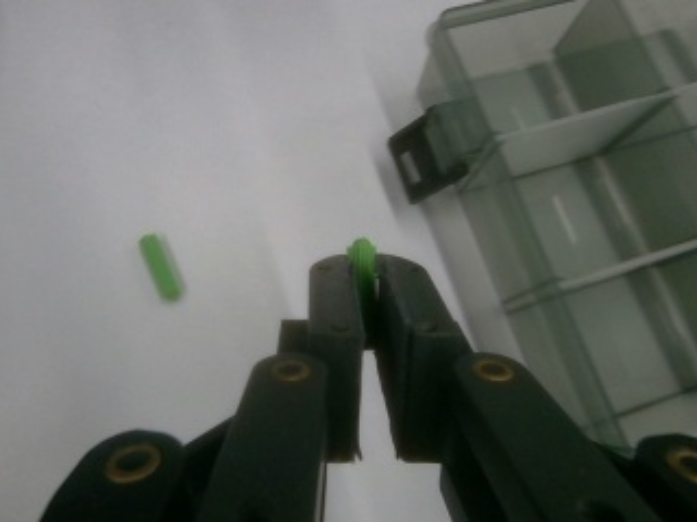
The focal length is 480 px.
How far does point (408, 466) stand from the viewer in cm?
16.0

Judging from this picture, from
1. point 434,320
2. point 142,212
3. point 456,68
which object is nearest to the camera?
point 434,320

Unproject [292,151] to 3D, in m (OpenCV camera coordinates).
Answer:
(-0.022, -0.043, 0.186)

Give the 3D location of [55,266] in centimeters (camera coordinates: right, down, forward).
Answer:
(-10.7, 0.2, 16.6)

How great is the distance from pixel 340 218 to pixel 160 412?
0.309ft

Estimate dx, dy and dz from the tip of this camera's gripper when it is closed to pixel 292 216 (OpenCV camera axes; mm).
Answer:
(-23, -23, 66)

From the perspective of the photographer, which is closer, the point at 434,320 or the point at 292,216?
the point at 434,320

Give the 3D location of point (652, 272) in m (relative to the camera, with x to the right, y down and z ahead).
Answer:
(0.113, 0.004, 0.183)

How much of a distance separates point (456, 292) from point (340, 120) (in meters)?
0.082

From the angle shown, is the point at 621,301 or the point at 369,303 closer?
the point at 369,303

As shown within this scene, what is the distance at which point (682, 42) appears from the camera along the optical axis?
0.693 feet

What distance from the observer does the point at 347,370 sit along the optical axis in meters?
0.072

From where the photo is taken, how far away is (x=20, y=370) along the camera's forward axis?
0.157m

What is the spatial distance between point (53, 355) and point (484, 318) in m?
0.154

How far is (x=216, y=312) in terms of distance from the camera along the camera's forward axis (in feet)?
0.549

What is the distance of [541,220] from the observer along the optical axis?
18.7cm

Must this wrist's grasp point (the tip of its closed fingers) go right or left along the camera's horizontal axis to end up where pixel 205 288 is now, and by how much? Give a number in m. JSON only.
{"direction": "left", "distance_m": 0.054}

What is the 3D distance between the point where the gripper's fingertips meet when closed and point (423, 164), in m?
0.074

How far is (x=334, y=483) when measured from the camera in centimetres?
15.6

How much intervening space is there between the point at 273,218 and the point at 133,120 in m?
0.070

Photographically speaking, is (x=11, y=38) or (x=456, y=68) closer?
(x=456, y=68)

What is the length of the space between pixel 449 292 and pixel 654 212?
80mm

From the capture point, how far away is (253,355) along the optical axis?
165 millimetres

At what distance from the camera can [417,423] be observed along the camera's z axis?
7.5 centimetres

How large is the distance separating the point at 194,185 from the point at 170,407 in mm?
82

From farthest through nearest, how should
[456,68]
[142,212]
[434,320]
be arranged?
[142,212]
[456,68]
[434,320]

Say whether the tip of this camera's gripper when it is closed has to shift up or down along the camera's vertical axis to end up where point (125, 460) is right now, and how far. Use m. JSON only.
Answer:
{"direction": "down", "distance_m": 0.017}
